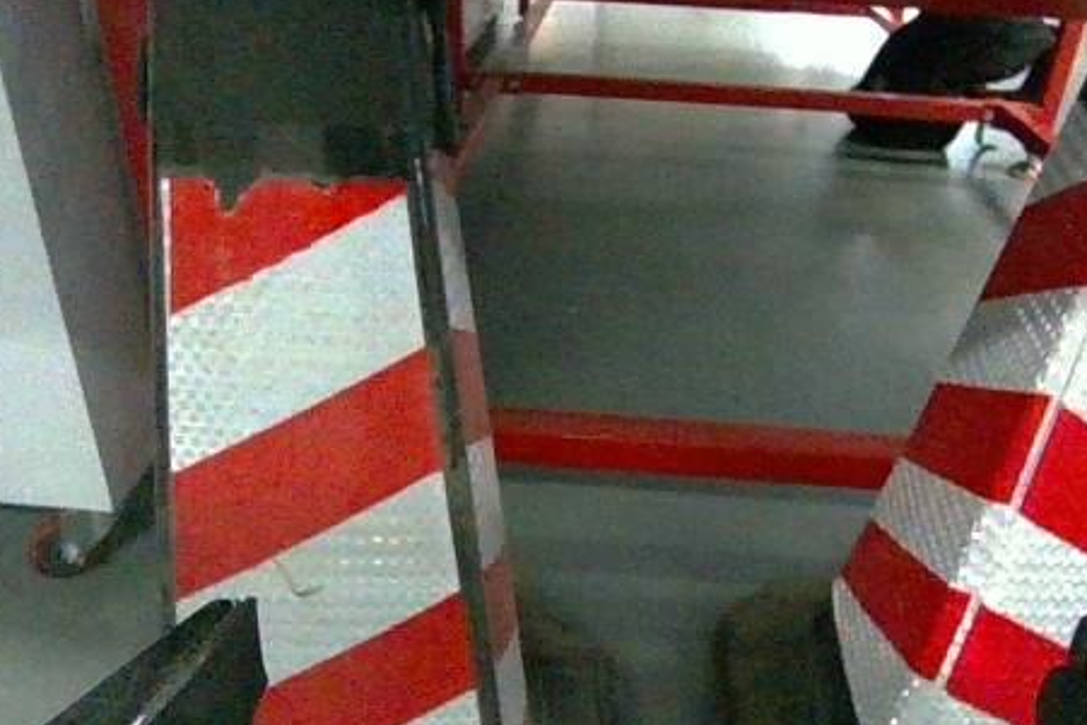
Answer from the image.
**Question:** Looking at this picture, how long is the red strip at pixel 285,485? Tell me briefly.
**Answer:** I'd guess 13.3 centimeters.

